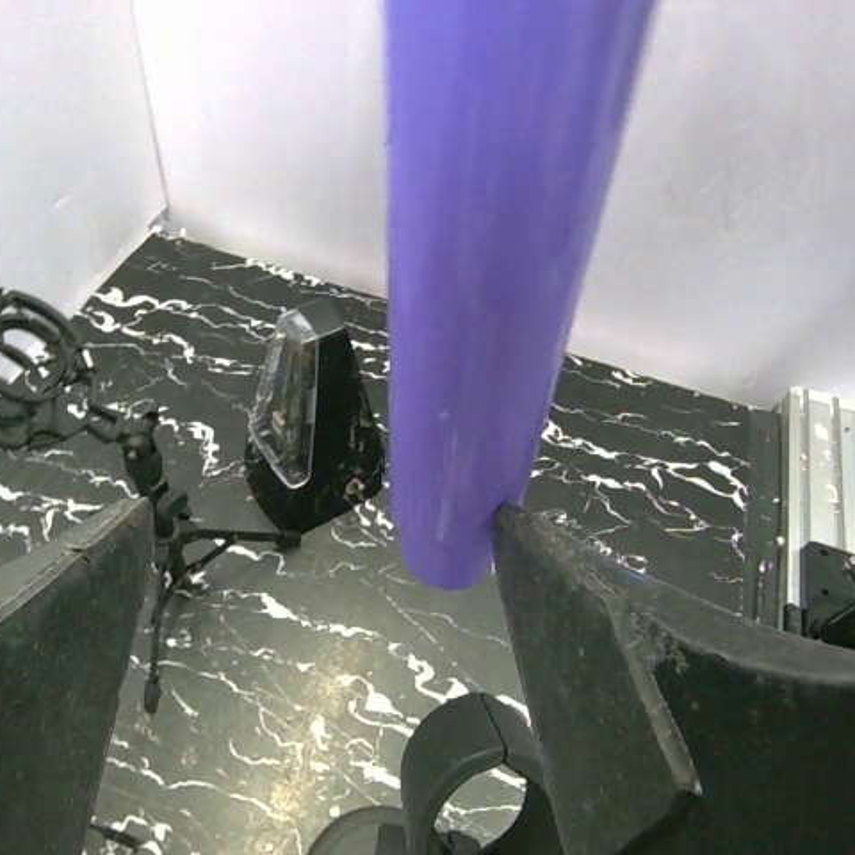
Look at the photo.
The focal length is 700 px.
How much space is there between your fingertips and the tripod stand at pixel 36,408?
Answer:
28.2 cm.
